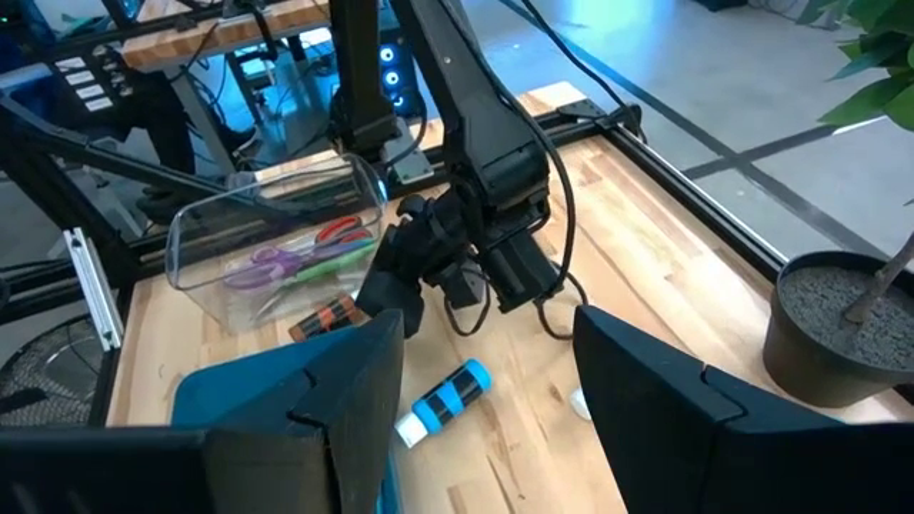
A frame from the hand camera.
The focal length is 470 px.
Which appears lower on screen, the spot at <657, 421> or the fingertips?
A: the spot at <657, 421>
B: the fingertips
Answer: A
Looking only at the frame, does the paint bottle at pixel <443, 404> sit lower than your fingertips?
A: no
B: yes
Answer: B
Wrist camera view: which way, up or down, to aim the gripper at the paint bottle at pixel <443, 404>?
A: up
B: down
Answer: B
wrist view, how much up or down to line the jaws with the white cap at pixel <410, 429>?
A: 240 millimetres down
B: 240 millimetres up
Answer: A
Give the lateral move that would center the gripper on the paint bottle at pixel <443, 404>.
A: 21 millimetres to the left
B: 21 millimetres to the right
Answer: A
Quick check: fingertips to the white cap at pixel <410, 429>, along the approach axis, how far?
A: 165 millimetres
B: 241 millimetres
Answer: B
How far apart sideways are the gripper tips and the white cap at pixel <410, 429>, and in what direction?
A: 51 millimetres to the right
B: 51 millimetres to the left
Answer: B
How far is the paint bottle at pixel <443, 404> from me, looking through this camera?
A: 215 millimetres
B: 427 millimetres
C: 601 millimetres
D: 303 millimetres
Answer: B
